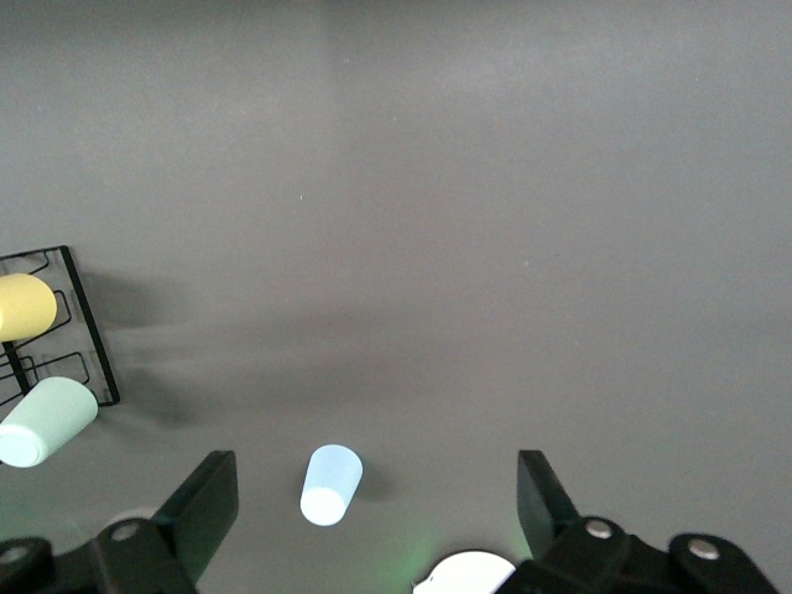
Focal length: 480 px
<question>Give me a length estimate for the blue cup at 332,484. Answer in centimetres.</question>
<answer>10.8</answer>
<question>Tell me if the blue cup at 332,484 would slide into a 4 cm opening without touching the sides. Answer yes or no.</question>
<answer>No</answer>
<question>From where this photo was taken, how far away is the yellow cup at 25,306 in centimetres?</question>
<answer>52.2</answer>
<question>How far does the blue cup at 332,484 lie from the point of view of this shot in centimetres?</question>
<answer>60.2</answer>
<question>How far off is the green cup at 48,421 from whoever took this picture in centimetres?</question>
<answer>53.7</answer>
